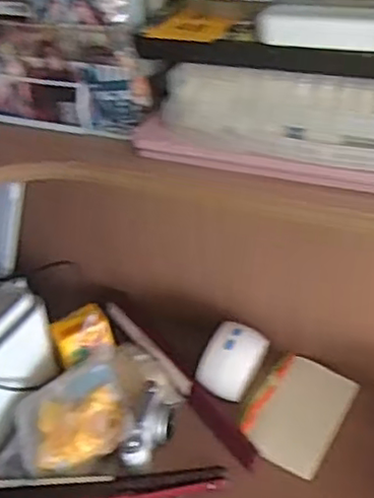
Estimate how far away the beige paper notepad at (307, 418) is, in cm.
82.9
